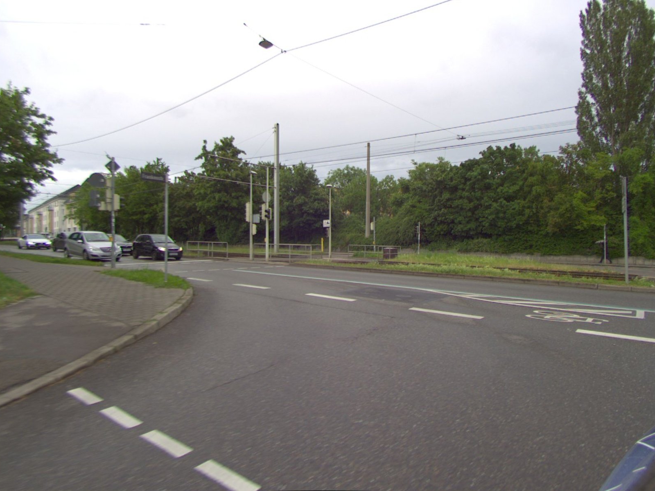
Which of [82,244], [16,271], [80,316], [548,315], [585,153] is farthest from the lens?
[585,153]

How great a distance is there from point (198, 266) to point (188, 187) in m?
28.4

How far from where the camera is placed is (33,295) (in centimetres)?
840

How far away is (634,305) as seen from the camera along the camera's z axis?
29.3 feet

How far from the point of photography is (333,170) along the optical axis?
69610 mm

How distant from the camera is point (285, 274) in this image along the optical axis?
50.2 feet

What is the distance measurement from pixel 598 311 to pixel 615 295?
277 cm

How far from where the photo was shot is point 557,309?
8551mm

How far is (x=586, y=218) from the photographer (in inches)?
1288

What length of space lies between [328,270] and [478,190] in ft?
85.2

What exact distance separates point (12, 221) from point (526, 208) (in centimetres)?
7006

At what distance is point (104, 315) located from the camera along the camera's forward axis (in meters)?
6.59

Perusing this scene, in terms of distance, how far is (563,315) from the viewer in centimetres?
768

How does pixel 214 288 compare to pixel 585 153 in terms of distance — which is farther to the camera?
pixel 585 153

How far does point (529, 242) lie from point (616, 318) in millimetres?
31785

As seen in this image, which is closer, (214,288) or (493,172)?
(214,288)

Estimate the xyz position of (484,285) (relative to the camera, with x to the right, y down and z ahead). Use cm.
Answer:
(467, 116, 1218)

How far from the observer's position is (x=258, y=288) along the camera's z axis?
1104 cm

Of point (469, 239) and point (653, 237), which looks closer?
point (653, 237)

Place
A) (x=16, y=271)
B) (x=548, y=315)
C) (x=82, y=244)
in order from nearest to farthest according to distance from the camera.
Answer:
(x=548, y=315)
(x=16, y=271)
(x=82, y=244)

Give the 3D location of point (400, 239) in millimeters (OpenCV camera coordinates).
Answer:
(7896, -688, 44210)

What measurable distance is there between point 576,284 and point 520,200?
25493 millimetres

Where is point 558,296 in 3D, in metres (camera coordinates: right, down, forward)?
(5.76, 1.22, 10.22)
